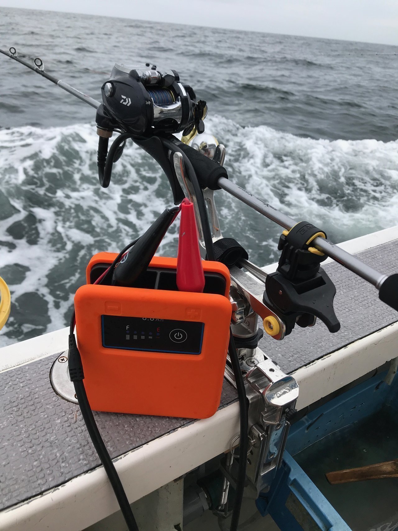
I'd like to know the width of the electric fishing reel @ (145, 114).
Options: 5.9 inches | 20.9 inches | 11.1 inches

5.9 inches

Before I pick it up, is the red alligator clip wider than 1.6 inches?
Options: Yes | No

No

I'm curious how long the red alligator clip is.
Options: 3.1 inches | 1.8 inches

3.1 inches

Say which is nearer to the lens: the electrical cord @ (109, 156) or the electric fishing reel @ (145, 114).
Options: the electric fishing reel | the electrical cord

the electric fishing reel

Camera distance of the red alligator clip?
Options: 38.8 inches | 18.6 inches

18.6 inches

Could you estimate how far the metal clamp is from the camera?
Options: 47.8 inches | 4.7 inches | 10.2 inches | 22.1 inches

22.1 inches

